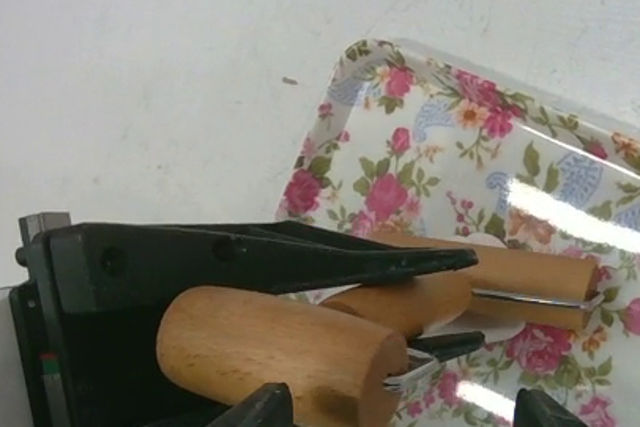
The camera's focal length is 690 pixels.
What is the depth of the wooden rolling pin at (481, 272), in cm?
29.3
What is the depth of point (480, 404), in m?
0.33
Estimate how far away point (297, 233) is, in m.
0.25
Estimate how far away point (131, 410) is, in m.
0.18
